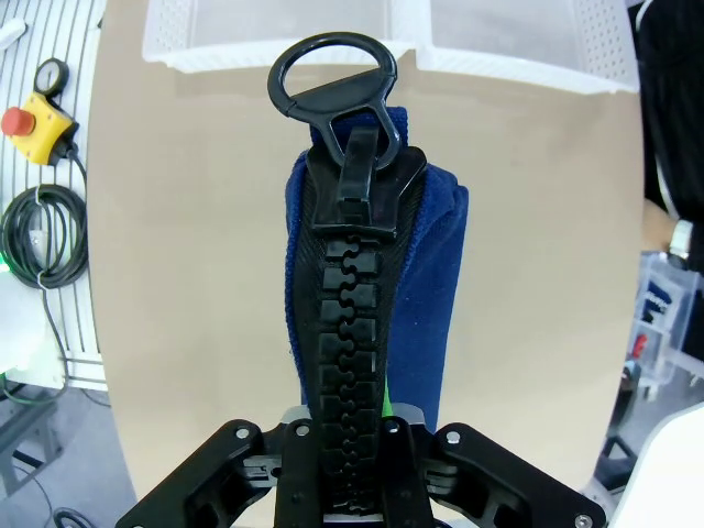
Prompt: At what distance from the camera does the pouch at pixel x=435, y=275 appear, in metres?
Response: 0.138 m

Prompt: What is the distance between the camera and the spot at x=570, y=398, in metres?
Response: 0.403 m

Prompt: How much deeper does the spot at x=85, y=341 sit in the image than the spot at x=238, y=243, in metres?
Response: 0.136 m

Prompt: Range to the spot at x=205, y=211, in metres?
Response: 0.341 m

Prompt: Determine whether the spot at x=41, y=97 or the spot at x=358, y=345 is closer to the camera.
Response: The spot at x=358, y=345

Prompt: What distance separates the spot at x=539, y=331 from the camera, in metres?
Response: 0.384 m

